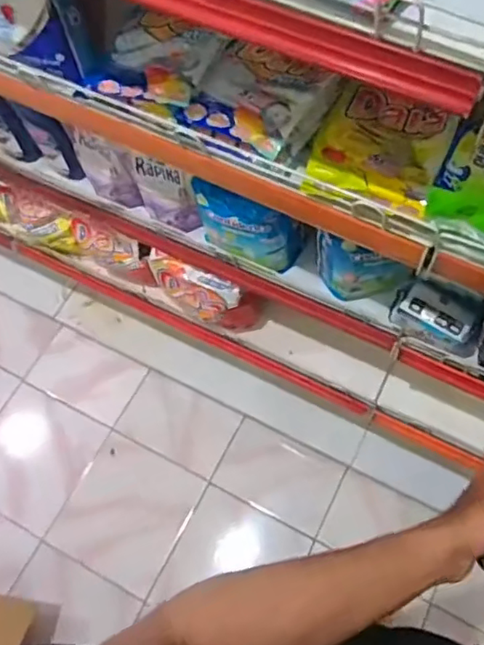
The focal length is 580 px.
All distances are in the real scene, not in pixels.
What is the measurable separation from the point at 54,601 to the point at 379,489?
2.521 ft

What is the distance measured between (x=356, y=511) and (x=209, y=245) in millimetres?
742

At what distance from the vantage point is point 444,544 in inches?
18.62

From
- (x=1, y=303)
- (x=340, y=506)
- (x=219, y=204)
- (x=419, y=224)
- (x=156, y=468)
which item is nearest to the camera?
(x=419, y=224)

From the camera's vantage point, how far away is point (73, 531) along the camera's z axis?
1.48m

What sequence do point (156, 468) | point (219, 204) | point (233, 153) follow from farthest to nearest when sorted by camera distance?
point (156, 468) > point (219, 204) > point (233, 153)

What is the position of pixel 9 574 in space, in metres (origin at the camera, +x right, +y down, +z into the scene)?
(-0.534, 0.587, 1.490)

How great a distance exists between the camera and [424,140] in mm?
648

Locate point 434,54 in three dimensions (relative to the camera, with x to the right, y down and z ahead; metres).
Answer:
(0.147, -0.205, 0.415)

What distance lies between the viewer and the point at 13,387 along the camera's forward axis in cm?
163.0

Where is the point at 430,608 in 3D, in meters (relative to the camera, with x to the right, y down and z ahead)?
(0.430, 0.637, 1.309)

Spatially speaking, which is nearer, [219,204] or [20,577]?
[219,204]

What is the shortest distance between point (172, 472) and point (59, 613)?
371mm

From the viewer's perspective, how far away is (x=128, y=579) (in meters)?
1.44

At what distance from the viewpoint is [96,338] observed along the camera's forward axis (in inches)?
62.87

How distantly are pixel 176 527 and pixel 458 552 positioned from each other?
1093 millimetres

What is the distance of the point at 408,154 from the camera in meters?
0.64

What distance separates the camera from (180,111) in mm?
688

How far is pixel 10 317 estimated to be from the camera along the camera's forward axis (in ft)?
5.43

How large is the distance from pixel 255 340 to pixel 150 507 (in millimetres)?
587

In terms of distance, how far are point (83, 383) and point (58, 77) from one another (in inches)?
39.54

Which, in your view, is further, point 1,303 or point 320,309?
point 1,303

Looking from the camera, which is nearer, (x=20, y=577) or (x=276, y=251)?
(x=276, y=251)
